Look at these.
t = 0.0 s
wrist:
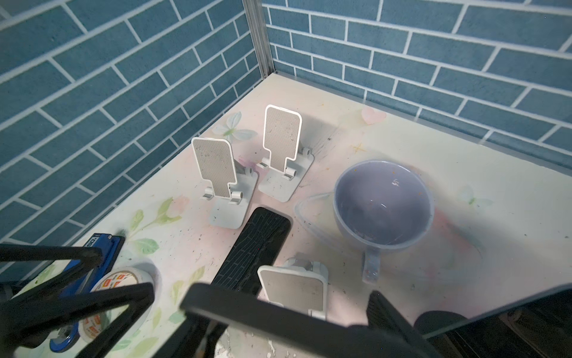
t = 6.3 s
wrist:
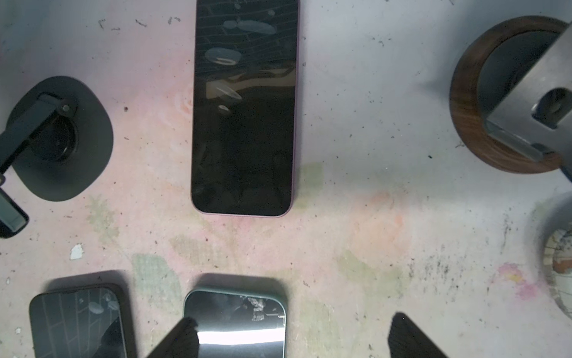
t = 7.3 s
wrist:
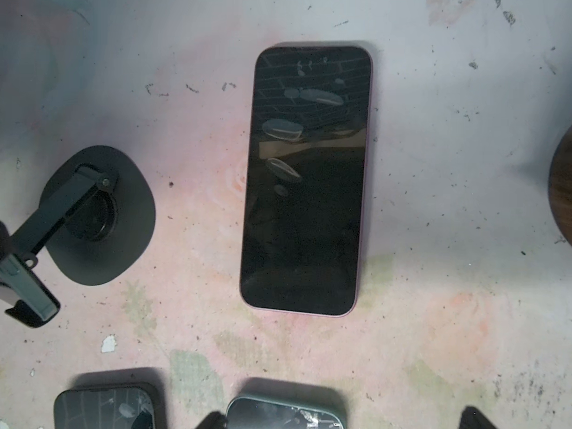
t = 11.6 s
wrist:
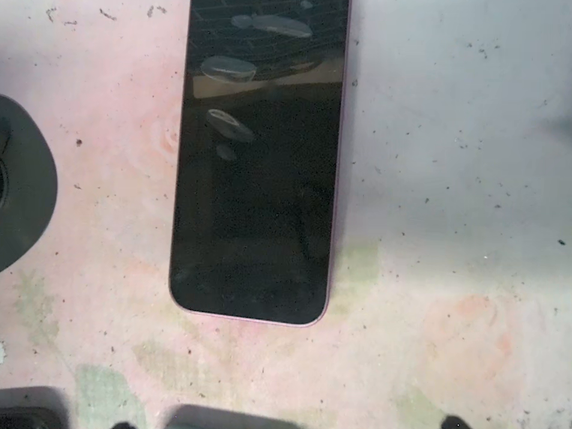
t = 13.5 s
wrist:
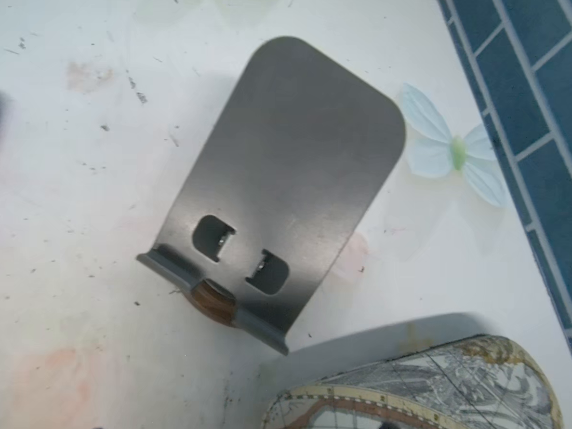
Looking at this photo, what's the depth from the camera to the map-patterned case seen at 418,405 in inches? 6 inches.
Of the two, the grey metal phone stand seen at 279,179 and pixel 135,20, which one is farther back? Pixel 135,20.
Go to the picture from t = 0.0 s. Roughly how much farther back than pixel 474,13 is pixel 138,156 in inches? 6 inches.
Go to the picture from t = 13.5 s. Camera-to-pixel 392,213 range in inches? 9 inches.
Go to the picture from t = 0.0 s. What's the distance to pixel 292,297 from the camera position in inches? 8 inches.
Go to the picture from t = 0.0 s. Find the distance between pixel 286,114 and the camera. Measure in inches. 12 inches.
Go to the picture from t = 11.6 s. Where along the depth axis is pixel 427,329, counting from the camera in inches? 7 inches.
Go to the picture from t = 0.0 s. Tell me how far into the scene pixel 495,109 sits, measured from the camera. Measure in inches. 14 inches.
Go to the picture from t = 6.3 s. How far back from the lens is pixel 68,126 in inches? 8 inches.
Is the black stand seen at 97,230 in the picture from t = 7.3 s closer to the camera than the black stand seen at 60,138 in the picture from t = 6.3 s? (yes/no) No.
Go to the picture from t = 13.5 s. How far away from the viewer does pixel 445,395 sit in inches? 6 inches.
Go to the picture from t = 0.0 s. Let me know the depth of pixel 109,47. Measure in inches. 13 inches.
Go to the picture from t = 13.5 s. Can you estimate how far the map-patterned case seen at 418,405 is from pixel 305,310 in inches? 3 inches.
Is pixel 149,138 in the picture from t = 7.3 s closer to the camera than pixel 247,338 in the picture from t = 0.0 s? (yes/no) Yes.
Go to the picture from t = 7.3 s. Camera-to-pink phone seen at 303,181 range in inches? 7 inches.
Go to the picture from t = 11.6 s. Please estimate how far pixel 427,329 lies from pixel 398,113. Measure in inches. 3 inches.
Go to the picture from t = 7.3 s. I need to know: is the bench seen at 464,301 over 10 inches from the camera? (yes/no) No.
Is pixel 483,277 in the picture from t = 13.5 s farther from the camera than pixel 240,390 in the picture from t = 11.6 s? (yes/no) Yes.
